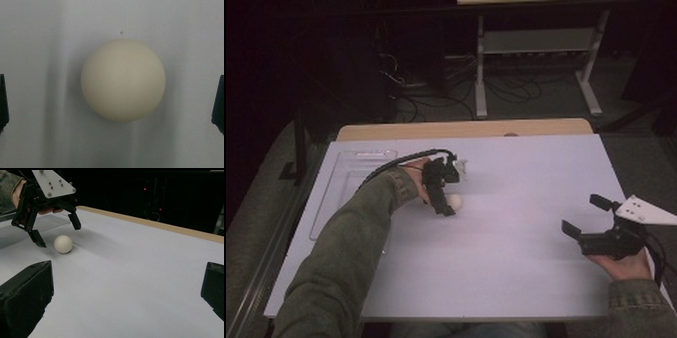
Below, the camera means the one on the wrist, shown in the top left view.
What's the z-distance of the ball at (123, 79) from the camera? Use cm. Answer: In camera coordinates, the ball at (123, 79) has a depth of 8.8 centimeters.
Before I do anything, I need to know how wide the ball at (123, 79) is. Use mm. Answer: The width across the ball at (123, 79) works out to 38 millimeters.
